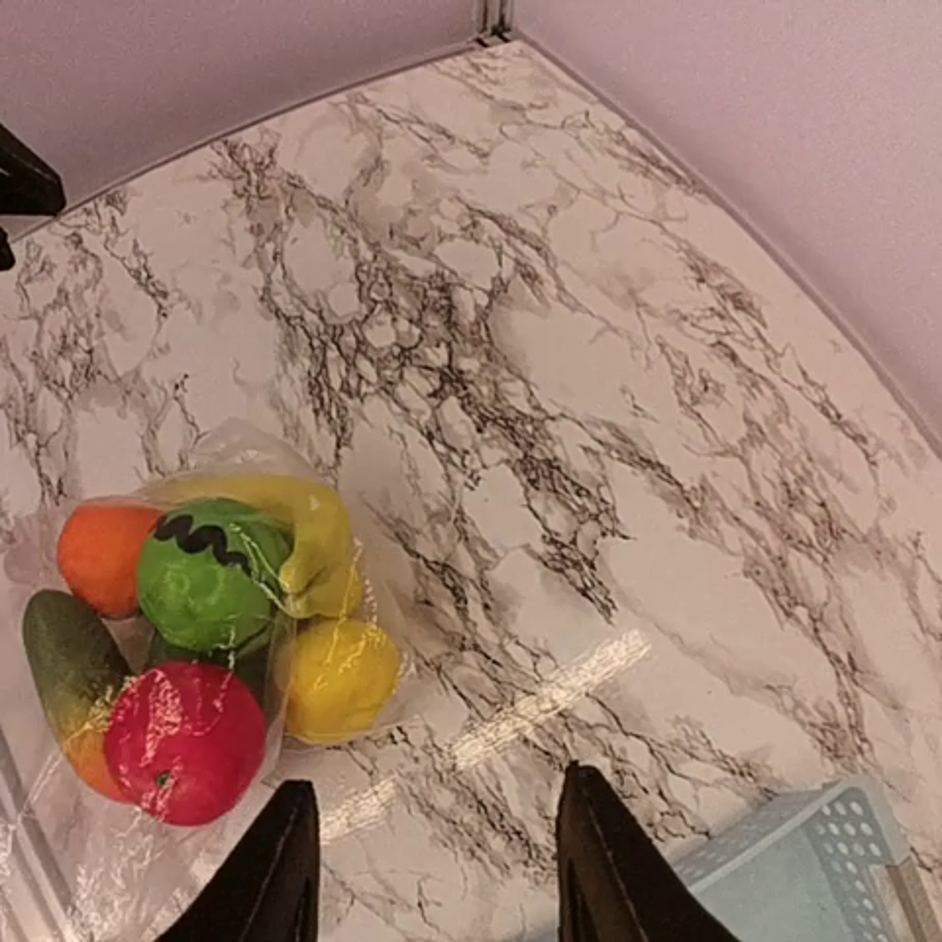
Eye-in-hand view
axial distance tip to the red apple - 123 millimetres
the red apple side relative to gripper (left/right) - left
